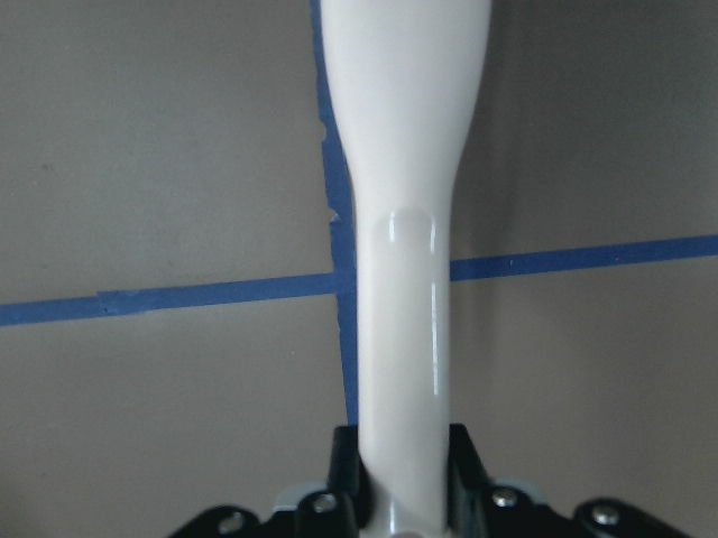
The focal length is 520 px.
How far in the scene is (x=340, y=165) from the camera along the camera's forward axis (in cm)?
19.8

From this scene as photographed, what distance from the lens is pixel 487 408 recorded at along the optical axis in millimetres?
253

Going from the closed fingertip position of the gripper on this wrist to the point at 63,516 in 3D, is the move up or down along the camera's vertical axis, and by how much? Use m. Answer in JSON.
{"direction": "down", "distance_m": 0.066}

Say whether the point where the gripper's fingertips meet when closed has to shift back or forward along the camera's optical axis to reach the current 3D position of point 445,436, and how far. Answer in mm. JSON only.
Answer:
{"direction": "back", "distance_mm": 19}

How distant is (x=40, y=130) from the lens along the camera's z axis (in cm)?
18.6

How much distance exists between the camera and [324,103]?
0.616ft

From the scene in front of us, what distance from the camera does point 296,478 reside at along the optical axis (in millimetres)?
260

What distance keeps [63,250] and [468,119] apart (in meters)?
0.165

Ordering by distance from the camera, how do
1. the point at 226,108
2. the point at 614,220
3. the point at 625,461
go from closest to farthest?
the point at 226,108
the point at 614,220
the point at 625,461

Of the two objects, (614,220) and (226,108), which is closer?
(226,108)

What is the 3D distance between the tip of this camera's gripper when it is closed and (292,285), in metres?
0.088

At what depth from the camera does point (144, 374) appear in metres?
0.229

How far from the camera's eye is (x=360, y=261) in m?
0.139

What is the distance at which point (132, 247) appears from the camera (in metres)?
0.206

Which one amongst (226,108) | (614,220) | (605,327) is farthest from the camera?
(605,327)

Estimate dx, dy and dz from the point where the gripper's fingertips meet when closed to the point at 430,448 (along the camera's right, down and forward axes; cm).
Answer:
(0.6, -1.2, -2.3)

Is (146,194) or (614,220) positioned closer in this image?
(146,194)

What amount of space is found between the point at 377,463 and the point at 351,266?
0.312ft

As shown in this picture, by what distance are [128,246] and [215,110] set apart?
0.066 meters

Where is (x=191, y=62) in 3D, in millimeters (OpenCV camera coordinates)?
(-61, -71, 180)

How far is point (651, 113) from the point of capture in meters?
0.201

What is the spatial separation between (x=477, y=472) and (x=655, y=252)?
15.1cm

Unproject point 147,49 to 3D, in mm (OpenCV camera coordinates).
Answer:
(-75, -74, 178)

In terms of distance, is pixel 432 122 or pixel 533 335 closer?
pixel 432 122

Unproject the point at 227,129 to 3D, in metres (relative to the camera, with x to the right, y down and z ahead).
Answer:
(-0.051, -0.050, 0.190)

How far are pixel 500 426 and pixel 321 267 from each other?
4.90 inches
